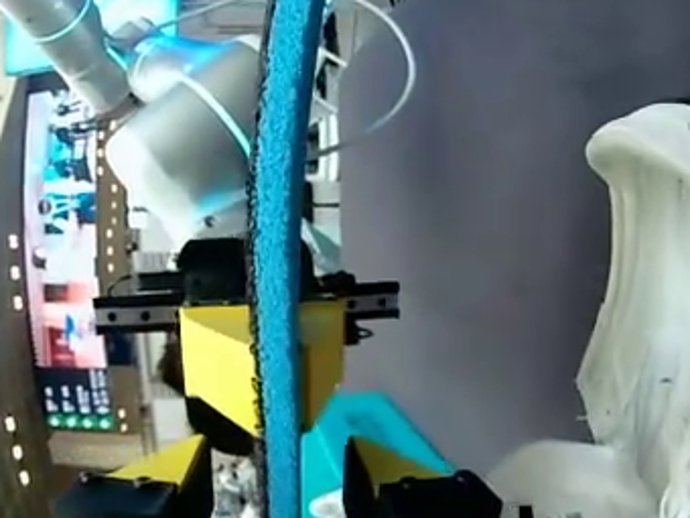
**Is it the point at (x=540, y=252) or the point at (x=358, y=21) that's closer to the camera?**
the point at (x=540, y=252)

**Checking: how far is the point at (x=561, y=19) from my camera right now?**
28.1 cm

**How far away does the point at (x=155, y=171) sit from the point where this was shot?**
28.6 cm

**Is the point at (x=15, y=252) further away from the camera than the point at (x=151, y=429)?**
nope

